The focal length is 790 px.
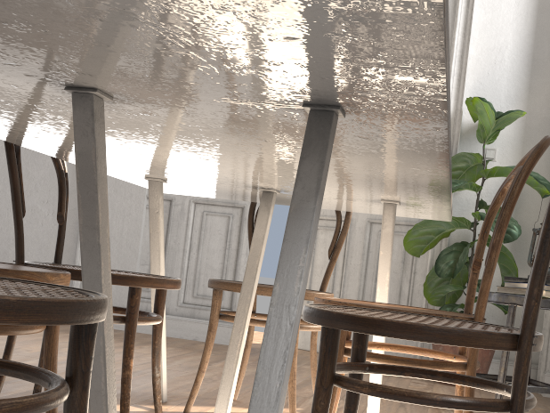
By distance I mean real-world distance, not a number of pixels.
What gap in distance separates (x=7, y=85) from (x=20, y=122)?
1.28 ft

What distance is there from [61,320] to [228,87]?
419mm

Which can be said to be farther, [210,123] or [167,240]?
[167,240]

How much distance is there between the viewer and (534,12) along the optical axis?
4771 millimetres

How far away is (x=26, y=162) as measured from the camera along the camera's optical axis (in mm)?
5418

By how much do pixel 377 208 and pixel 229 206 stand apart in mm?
2559

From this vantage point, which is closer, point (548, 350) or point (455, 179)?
point (548, 350)

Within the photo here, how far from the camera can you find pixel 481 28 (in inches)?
190

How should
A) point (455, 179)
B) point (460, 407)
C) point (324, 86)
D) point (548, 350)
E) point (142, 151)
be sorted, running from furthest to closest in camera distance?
1. point (455, 179)
2. point (548, 350)
3. point (142, 151)
4. point (460, 407)
5. point (324, 86)

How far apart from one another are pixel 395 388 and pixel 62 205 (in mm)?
1439

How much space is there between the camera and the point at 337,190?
2.21 m

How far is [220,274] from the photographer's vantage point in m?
5.08

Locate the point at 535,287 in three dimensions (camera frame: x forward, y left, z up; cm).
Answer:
(125, -41, -13)

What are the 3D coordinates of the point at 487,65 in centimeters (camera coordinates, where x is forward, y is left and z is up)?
(480, -128, 85)

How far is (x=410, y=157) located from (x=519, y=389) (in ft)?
1.57

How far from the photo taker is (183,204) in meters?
5.16

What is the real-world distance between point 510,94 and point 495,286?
1.15 metres

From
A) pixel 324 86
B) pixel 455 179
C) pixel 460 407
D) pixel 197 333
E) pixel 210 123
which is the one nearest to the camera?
pixel 324 86

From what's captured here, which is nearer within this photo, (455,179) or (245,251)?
(455,179)

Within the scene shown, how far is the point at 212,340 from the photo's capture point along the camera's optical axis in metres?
2.62

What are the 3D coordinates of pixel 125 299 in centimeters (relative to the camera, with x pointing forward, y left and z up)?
(516, 98, -61)

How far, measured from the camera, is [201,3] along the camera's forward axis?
760 millimetres

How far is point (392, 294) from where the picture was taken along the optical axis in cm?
490
